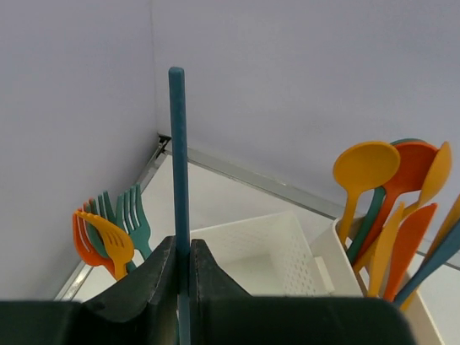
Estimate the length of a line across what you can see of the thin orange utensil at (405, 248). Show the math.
Physical size: about 1.3 cm
Opposite edges: (394, 243), (414, 253)
Size in pixels = sqrt((414 - 394)^2 + (253 - 243)^2) = 22 px
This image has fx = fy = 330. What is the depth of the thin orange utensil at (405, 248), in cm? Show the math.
Distance from the camera = focal length * physical size / size in pixels = 330 * 1.3 / 22 = 19.5 cm
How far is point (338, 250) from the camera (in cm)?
24.3
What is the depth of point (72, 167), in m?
0.323
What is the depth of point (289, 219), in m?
0.305
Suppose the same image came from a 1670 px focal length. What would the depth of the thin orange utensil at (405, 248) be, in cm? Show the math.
Distance from the camera = focal length * physical size / size in pixels = 1670 * 1.3 / 22 = 98.7 cm
